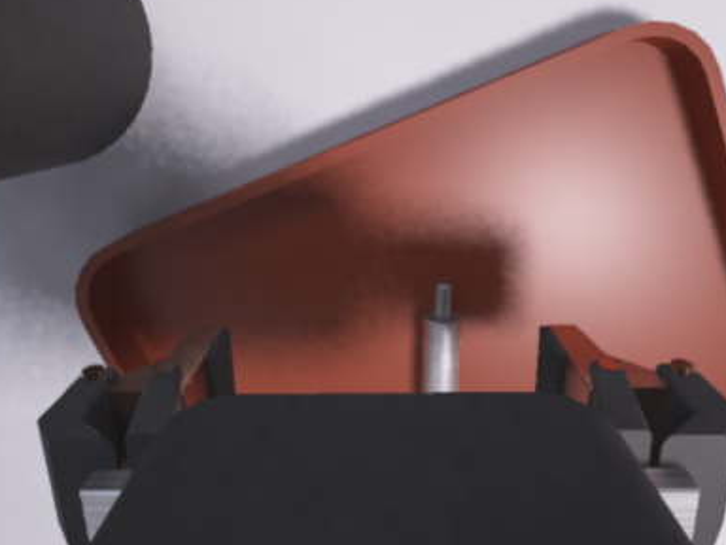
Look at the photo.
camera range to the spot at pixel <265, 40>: 16.4 cm
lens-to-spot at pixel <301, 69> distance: 16.6 cm
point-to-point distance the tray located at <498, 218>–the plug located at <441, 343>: 4.3 cm
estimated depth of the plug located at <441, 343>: 17.6 cm
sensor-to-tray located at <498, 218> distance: 17.5 cm
